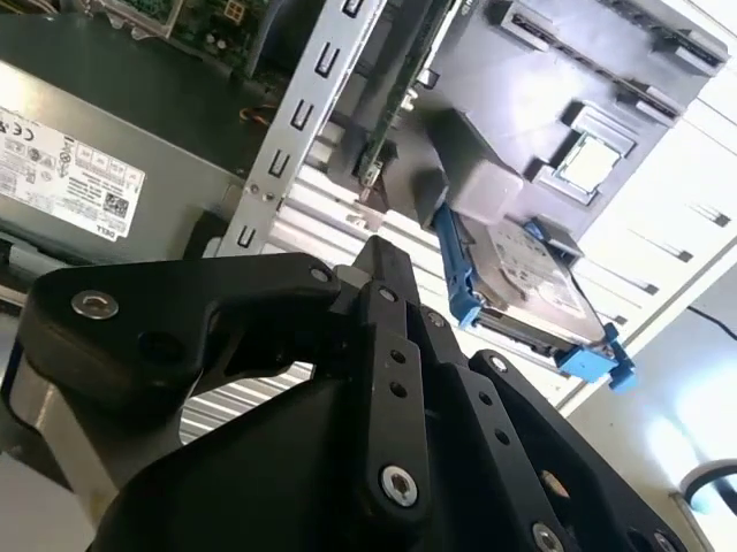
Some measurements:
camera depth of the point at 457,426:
85mm
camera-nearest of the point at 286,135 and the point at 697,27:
the point at 286,135
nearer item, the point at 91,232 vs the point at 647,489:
the point at 91,232
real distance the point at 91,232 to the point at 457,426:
207mm
